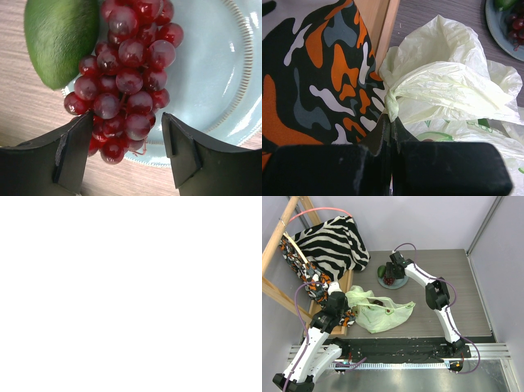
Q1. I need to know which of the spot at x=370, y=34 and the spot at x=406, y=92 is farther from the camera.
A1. The spot at x=370, y=34.

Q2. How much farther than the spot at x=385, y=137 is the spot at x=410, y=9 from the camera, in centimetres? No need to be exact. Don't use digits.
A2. Twenty-five centimetres.

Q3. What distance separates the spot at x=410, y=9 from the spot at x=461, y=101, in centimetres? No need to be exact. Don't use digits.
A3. Twenty-seven centimetres.

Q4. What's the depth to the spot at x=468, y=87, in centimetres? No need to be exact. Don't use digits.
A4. Sixteen centimetres.

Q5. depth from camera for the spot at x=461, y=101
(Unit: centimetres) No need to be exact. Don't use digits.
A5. Sixteen centimetres.

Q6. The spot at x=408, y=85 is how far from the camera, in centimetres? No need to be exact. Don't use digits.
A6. Fourteen centimetres.

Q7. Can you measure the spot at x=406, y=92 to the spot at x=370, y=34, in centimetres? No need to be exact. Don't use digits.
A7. Twenty-three centimetres.

